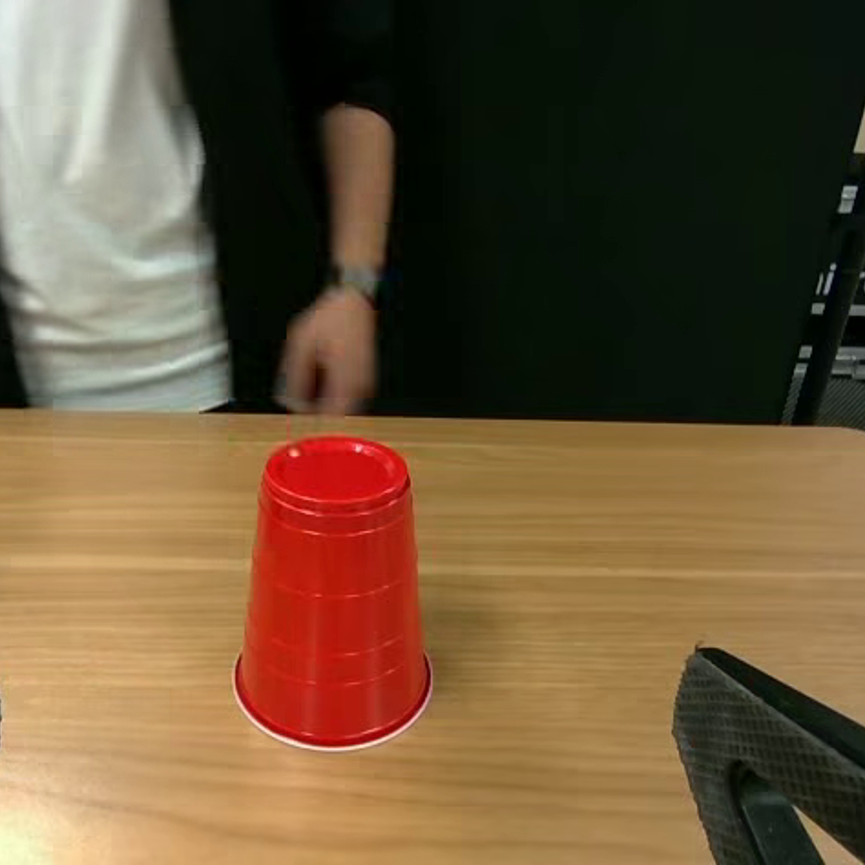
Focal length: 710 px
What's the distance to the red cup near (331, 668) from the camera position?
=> 29.5 centimeters
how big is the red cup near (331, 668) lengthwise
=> 13.5 centimeters
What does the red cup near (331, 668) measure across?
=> 7.2 centimeters
